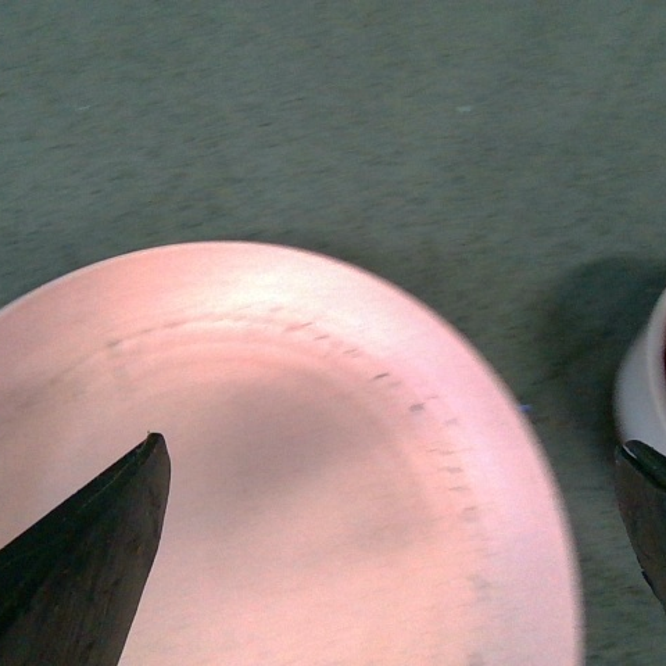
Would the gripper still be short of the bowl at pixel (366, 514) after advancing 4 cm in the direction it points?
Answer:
Yep.
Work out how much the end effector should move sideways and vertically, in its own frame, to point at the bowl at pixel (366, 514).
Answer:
Right by 0.2 cm, down by 8.3 cm.
